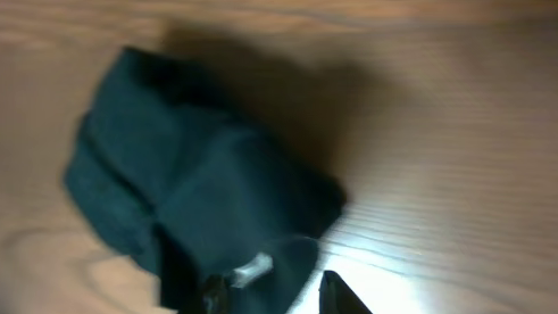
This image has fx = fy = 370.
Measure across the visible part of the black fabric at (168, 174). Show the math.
Physical span ~ 18.3 cm
Opposite edges: (92, 108), (300, 288)
Span in the image = sqrt((300 - 92)**2 + (288 - 108)**2) = 275 px
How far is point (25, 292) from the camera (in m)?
0.41
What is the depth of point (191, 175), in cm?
21.5
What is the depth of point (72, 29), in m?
0.35
